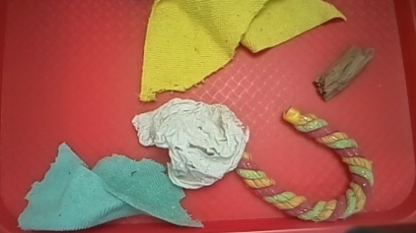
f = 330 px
Estimate the chip located at (345, 72)'s real width, not how big it looks in the image.
Best guess: 24 mm.
Find the depth of the paper located at (194, 141).
Close to 251 mm.
depth of the chip located at (345, 72)
Looks like 290 mm.
Give me the direct distance from the teal cloth located at (99, 192) to the paper located at (194, 141).
About 88 mm apart.
